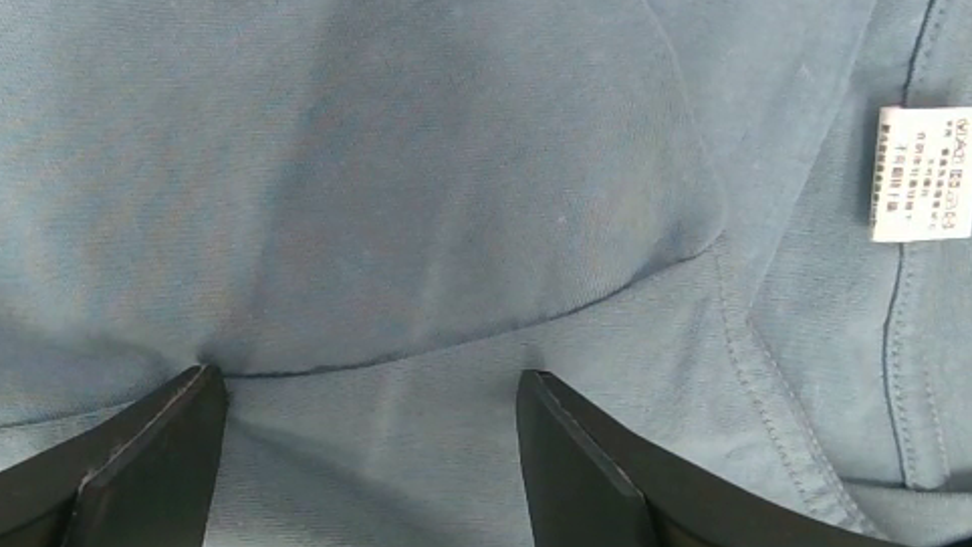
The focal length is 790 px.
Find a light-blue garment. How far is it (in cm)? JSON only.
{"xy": [386, 110], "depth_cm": 14.3}
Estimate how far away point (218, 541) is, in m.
0.167
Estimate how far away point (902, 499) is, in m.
0.185
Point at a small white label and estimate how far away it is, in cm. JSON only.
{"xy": [928, 148], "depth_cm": 15.3}
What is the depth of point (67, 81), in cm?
13.5
